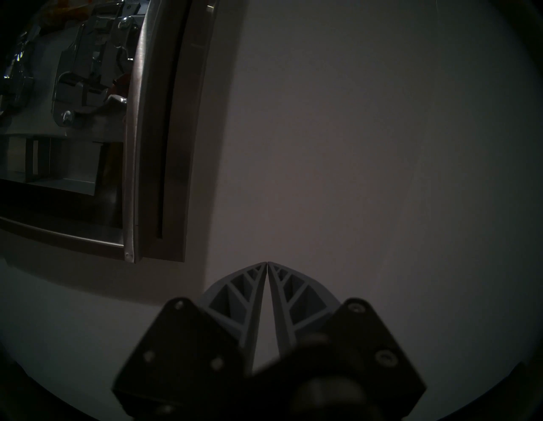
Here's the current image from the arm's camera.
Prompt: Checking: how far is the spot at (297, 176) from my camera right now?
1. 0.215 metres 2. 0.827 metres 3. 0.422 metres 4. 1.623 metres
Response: 1

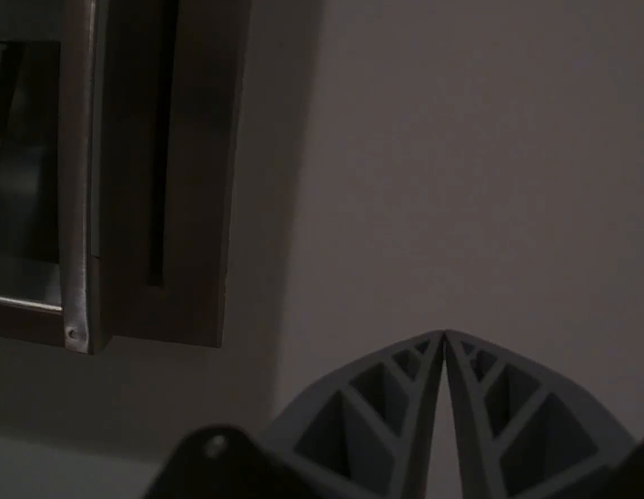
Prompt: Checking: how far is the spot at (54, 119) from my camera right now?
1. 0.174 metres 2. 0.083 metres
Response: 1

